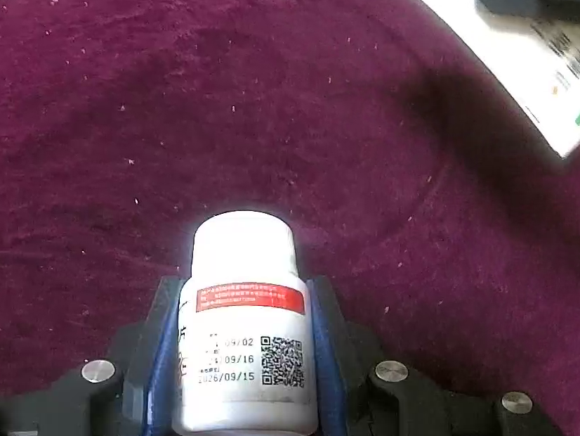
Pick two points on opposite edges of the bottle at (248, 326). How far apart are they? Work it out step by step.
Real size ≈ 2.9 cm
Edges: (178, 323), (311, 330)
Size in pixels = √((311 - 178)² + (330 - 323)²) = 133 px
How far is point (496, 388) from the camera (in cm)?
11.8
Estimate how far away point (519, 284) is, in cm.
14.6
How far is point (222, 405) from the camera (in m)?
0.074
